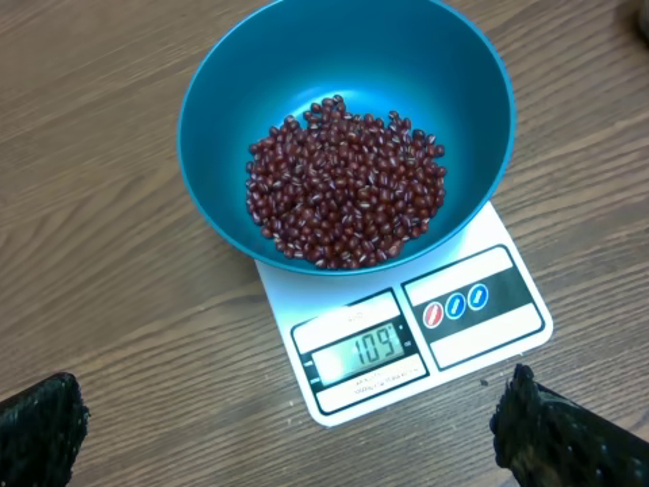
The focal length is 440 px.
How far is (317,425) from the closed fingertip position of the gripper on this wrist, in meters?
0.191

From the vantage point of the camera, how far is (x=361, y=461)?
0.857 feet

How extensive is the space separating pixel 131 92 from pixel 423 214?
27.5 cm

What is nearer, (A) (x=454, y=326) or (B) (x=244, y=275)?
(A) (x=454, y=326)

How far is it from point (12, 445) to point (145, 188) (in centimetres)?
29.0

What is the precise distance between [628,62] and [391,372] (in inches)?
11.19

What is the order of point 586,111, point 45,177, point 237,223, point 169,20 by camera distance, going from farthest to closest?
point 169,20 > point 45,177 > point 586,111 > point 237,223

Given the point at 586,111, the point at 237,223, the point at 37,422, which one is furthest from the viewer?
the point at 586,111

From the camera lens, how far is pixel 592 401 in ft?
0.858

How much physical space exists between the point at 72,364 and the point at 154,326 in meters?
0.064

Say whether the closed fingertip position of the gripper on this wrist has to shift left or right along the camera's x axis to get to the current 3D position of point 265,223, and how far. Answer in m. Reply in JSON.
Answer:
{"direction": "left", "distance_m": 0.029}

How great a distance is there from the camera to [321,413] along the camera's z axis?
258 millimetres

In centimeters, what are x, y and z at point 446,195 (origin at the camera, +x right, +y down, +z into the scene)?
(7.0, -2.8, 25.7)

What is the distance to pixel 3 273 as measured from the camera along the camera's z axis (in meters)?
0.324

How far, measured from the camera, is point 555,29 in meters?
0.346

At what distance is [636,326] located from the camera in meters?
0.273

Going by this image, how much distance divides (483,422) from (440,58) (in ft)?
0.698

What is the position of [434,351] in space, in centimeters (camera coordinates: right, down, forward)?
(6.5, 6.3, 26.3)

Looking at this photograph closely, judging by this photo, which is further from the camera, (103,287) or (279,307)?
(103,287)

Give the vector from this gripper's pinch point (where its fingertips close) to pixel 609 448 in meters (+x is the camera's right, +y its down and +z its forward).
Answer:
(0.050, -0.003, -0.026)

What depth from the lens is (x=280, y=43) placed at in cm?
26.5

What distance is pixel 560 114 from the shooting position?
322 mm

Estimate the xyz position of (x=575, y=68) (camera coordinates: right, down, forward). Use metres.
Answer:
(0.185, -0.129, 0.333)

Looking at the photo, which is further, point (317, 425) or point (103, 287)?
point (103, 287)

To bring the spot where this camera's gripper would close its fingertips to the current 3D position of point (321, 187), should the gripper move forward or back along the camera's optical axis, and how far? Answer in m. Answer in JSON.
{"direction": "forward", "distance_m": 0.163}

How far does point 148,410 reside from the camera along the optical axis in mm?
281

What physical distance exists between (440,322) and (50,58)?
0.409m
